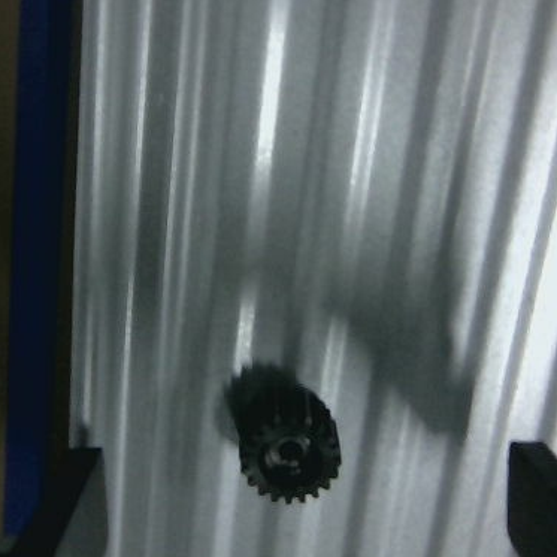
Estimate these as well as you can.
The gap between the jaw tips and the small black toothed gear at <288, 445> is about 0.8cm.
